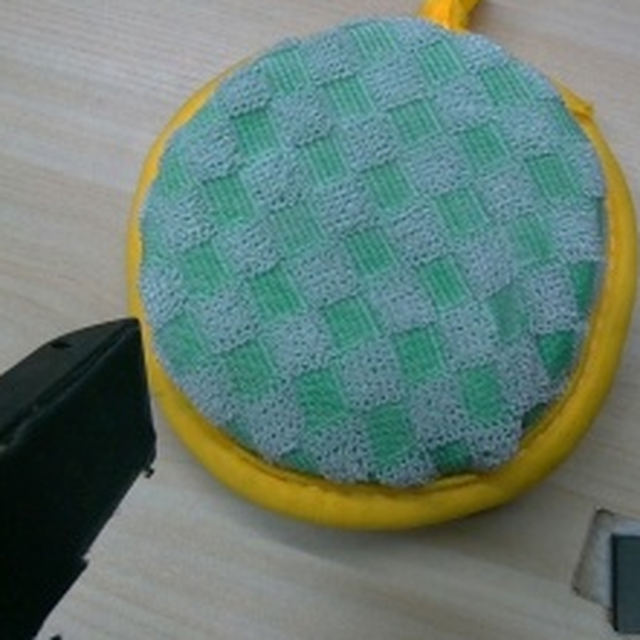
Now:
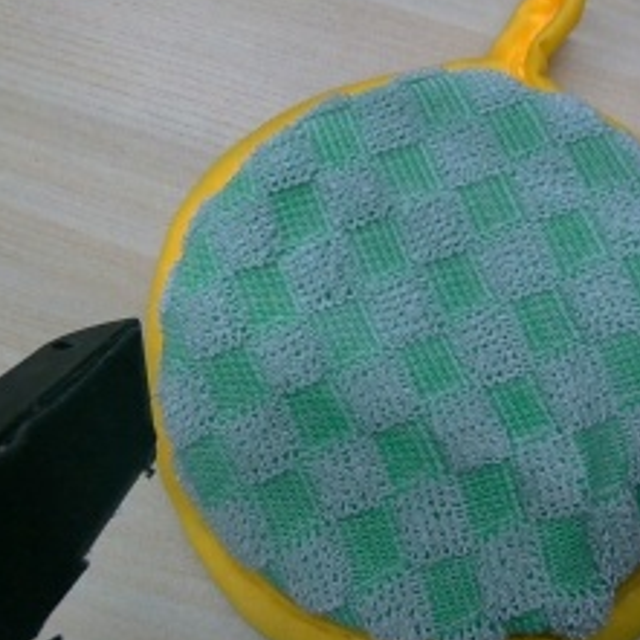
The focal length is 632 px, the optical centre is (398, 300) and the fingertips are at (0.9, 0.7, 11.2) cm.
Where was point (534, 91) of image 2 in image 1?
[451, 32]
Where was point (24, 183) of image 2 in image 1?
[15, 134]
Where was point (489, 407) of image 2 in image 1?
[416, 281]
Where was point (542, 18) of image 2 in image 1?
out of view
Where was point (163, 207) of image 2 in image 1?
[140, 149]
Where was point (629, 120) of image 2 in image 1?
[542, 67]
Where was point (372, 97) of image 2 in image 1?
[316, 38]
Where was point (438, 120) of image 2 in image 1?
[372, 56]
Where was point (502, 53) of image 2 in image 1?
[429, 10]
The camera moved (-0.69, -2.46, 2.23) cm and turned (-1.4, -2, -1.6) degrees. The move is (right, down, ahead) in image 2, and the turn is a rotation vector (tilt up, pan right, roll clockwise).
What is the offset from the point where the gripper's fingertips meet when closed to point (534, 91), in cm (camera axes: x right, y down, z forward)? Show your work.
In image 1: (451, 32)
Lens distortion: small
Without the rotation = (451, 32) rotated by (1.4, 2, 1.6) degrees = (482, 14)
Shift in y = 14 − 91 = -77 px
Pixels from centre = 14 − 300 = -286 px
Depth = (focal length × move down − pixels from centre × move ahead) / shift = (632 × (-2.46) − (-286) × 2.23) / (-77) = (-1554.72 − (-637.78)) / (-77) = -916.94 / (-77) = 11.9 cm
Right of the camera = (x − centre x) × depth / focal length = (534 − 398) × 11.9 / 632 = 2.6 cm
Down from the camera = (y − centre y) × depth / focal length = (91 − 300) × 11.9 / 632 = -3.9 cm
From the fingertips = (right, down, depth) − fingertips = (2.6, -3.9, 11.9) − (0.9, 0.7, 11.2) = (1.7, -4.6, 0.7) cm
Between the fingers? no
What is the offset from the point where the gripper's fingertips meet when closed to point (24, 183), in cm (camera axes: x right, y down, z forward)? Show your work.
In image 1: (15, 134)
Lens distortion: small
Without the rotation = (15, 134) rotated by (1.4, 2, 1.6) degrees = (47, 111)
Shift in y = 111 − 183 = -72 px
Pixels from centre = 111 − 300 = -189 px
Depth = (focal length × move down − pixels from centre × move ahead) / shift = (632 × (-2.46) − (-189) × 2.23) / (-72) = (-1554.72 − (-421.47)) / (-72) = -1133.25 / (-72) = 15.7 cm
Right of the camera = (x − centre x) × depth / focal length = (24 − 398) × 15.7 / 632 = -9.3 cm
Down from the camera = (y − centre y) × depth / focal length = (183 − 300) × 15.7 / 632 = -2.9 cm
From the fingertips = (right, down, depth) − fingertips = (-9.3, -2.9, 15.7) − (0.9, 0.7, 11.2) = (-10.2, -3.6, 4.5) cm
Between the fingers? no
